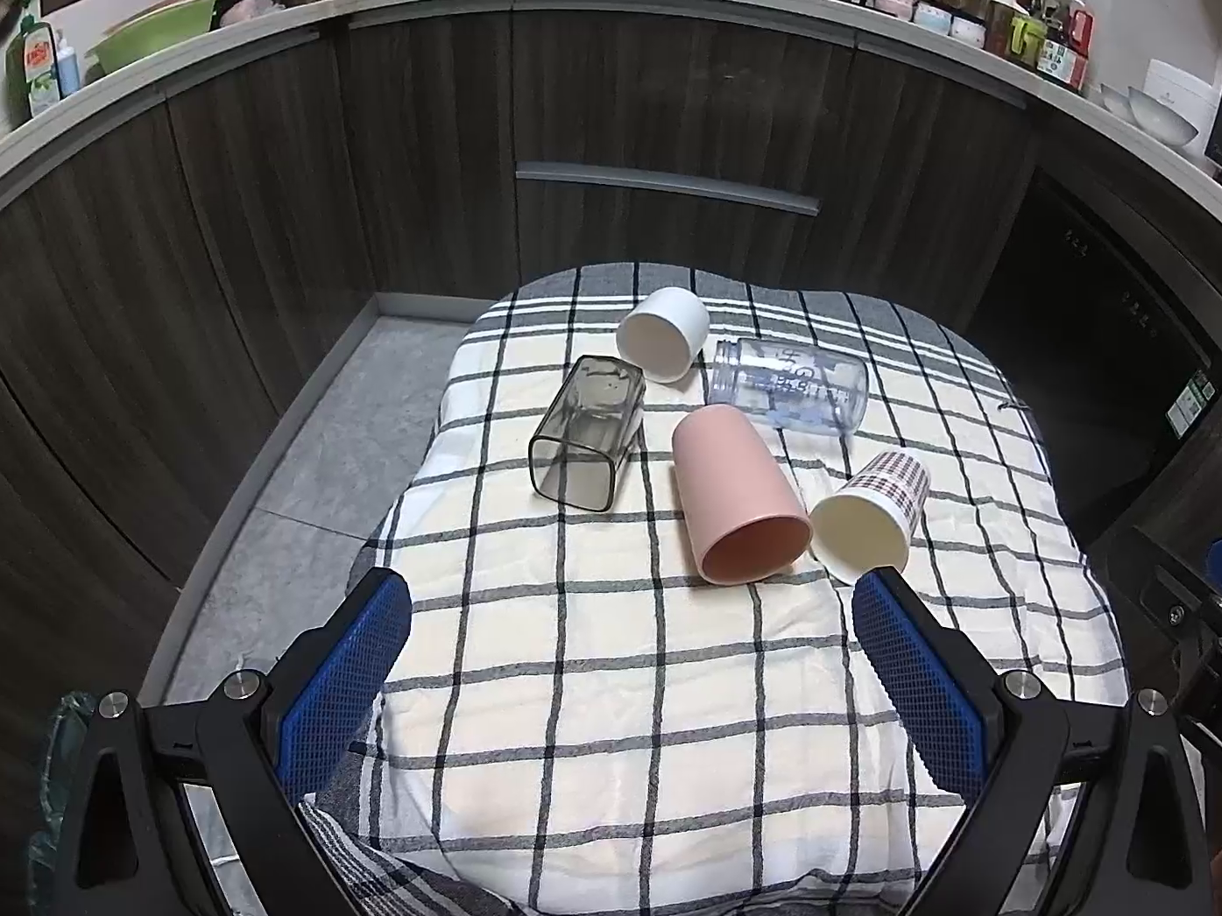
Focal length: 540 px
### vertically in the picture, does the checked cloth at pixel (605, 756) go down or up to reach the white cup at pixel (664, 333)?
Up.

### Is the checked cloth at pixel (605, 756) a place that the white cup at pixel (664, 333) reaches by moving closer to the camera or farther from the camera?
Closer.

### Is the 10 cm opening of the gripper wide enough for the pink cup at pixel (737, 503)? (yes/no)
Yes.

### Vertical direction only, in the image: which way is the checked cloth at pixel (605, 756) from the pink cup at pixel (737, 503), up or down?
Down.

